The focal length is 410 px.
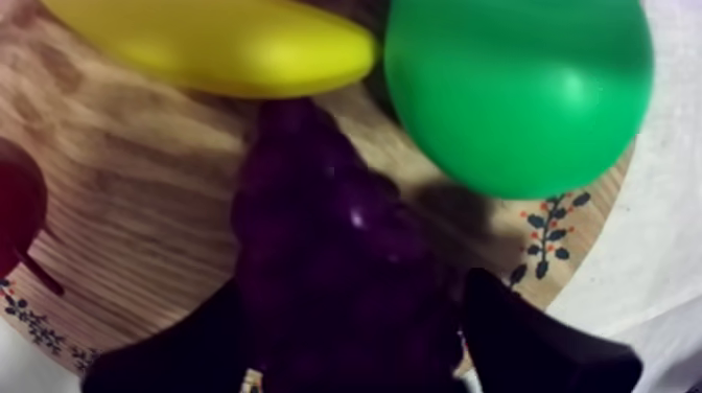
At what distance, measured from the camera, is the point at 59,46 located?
4.33 inches

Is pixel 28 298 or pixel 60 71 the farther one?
pixel 28 298

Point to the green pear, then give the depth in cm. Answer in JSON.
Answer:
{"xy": [516, 88], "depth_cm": 6.9}

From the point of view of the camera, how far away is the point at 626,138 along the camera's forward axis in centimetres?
7.3

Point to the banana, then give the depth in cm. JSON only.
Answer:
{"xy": [219, 43], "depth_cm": 8.6}

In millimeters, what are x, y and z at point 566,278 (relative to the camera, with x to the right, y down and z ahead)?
(91, 33, 151)

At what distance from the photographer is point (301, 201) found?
0.103 m

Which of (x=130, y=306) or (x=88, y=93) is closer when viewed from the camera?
(x=88, y=93)

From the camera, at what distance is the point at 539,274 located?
15.0 centimetres

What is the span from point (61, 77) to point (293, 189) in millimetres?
101

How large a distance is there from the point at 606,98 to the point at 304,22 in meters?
0.071

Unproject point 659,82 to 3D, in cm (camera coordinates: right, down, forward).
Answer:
(13.1, -5.0, 12.9)

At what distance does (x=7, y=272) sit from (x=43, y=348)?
0.239 ft

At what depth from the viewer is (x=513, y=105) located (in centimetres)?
7.1

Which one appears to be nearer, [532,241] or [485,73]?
[485,73]

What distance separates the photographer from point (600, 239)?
15.9 centimetres

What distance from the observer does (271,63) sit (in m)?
0.092

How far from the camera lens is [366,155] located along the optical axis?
0.445 feet
